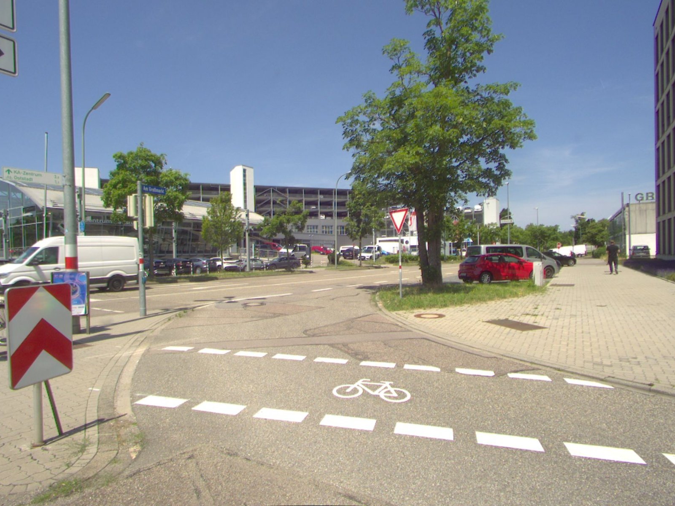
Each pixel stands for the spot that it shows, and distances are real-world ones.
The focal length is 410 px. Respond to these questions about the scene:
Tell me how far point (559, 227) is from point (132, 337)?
246 ft

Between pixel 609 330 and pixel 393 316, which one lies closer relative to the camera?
pixel 609 330

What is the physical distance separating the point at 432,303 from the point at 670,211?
3728 cm

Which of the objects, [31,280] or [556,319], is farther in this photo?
[31,280]

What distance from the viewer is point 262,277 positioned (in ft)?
98.8

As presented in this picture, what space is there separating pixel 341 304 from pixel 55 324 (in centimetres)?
1075

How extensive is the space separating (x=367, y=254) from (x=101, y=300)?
45873 millimetres

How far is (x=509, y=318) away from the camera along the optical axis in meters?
9.88

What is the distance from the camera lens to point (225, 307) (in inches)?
497

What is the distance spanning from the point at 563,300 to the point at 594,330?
15.7ft

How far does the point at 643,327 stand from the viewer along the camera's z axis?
862 cm

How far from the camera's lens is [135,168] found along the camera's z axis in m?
23.5

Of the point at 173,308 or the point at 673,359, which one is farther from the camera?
the point at 173,308

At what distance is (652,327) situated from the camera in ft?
28.0

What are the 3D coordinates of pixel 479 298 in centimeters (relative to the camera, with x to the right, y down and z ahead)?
(438, 135, 1308)

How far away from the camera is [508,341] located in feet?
25.6

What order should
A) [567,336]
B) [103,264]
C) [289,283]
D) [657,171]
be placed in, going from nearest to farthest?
[567,336] < [103,264] < [289,283] < [657,171]

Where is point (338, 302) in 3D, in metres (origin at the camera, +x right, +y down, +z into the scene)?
(0.04, 1.65, 14.38)

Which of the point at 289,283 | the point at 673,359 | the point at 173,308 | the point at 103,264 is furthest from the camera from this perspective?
the point at 289,283

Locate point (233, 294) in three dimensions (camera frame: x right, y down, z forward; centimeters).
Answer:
(-440, 169, 1716)

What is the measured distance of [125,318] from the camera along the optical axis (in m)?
10.4

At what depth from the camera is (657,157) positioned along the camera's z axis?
43086mm

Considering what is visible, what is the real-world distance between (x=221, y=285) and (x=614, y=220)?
81407mm
